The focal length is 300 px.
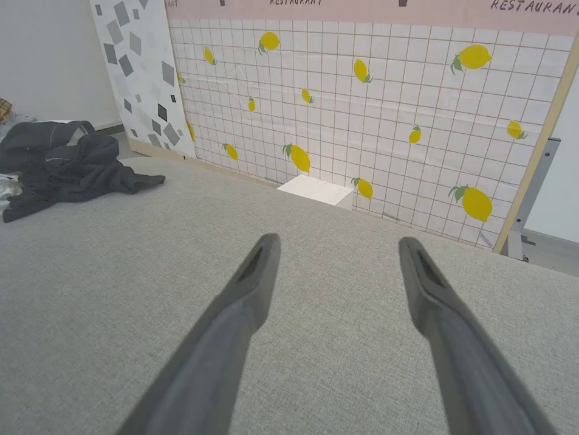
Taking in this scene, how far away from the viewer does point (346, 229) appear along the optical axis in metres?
0.38

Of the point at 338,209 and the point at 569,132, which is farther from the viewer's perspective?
the point at 569,132

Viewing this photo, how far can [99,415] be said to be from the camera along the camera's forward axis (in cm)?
20.6

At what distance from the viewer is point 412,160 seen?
2.569ft

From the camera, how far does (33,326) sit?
280 mm

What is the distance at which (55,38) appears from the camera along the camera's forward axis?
154.6 cm

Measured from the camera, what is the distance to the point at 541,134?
1.902 ft

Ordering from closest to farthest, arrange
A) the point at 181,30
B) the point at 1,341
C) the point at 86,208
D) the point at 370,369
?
the point at 370,369 → the point at 1,341 → the point at 86,208 → the point at 181,30

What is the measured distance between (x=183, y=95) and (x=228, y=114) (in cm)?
23.1

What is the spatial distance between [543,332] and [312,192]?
2.389 feet

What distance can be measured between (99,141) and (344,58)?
1.992 feet

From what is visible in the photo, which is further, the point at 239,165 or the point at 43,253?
the point at 239,165

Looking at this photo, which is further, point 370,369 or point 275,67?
point 275,67

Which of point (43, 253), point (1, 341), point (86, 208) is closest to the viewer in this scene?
point (1, 341)

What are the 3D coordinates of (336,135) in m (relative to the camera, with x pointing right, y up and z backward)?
(0.142, 0.246, -0.894)

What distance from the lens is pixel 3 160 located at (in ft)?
1.40

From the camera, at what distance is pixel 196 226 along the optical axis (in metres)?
0.40

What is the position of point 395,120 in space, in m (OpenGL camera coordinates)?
(0.280, 0.257, -0.766)

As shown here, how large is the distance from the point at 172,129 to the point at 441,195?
44.45 inches

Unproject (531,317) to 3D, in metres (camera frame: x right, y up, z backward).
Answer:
(0.229, -0.095, -0.255)

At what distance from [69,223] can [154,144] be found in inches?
46.30

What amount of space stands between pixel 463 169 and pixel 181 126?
110.2cm

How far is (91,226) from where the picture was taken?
0.41 meters
